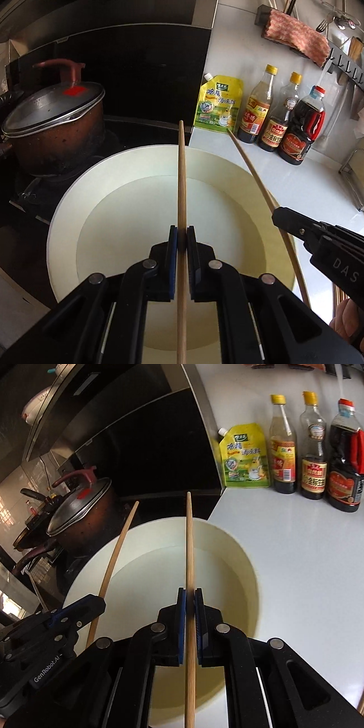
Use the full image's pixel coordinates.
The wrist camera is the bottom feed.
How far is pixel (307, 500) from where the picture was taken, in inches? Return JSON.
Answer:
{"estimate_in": 12.7}
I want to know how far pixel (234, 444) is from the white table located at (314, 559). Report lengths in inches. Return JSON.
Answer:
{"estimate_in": 13.3}
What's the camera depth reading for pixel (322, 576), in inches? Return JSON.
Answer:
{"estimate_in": 7.7}
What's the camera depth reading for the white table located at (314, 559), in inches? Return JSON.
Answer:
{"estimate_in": 8.7}
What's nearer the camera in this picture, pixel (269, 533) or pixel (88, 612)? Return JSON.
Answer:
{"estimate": "pixel (88, 612)"}
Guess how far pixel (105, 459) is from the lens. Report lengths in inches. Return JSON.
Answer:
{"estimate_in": 21.3}
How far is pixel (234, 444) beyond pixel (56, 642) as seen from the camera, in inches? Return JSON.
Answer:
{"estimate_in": 12.0}
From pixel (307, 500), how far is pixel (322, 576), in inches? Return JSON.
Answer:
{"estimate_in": 8.6}
